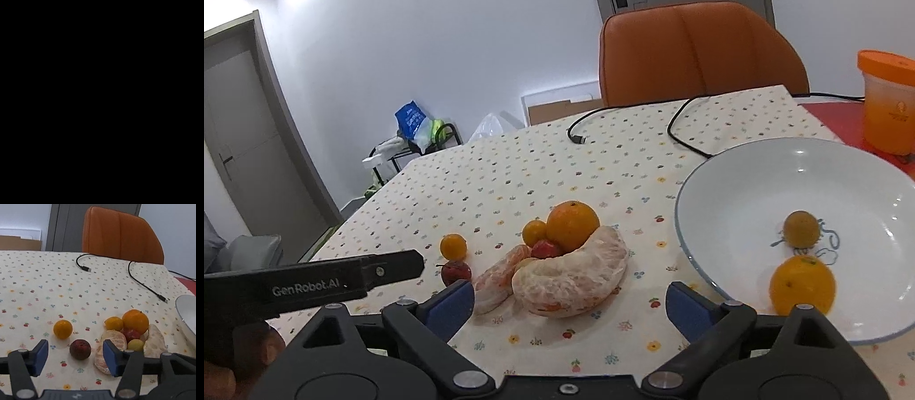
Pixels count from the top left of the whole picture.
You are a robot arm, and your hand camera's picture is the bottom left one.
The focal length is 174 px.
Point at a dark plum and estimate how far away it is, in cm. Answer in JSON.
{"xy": [80, 349], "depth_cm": 19.9}
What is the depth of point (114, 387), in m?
0.178
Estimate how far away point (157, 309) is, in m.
0.334
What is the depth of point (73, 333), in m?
0.241
